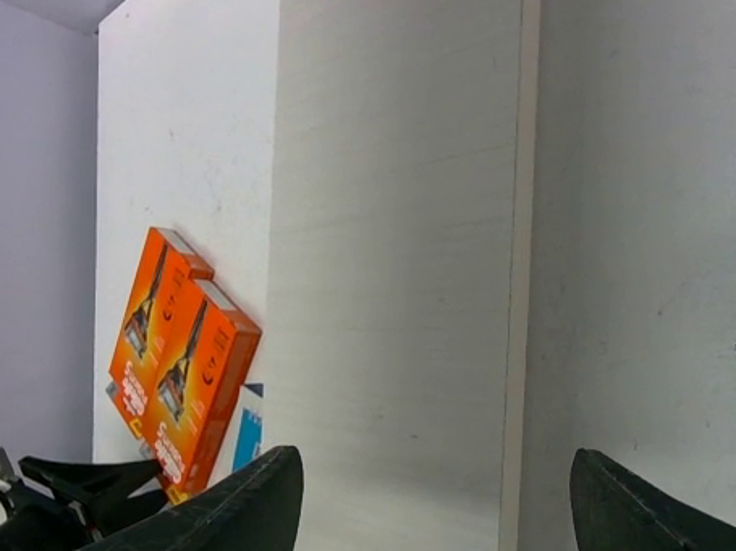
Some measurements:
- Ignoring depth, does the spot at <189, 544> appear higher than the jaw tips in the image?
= no
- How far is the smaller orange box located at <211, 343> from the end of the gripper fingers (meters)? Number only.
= 0.450
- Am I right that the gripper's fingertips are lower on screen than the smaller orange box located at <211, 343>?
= yes
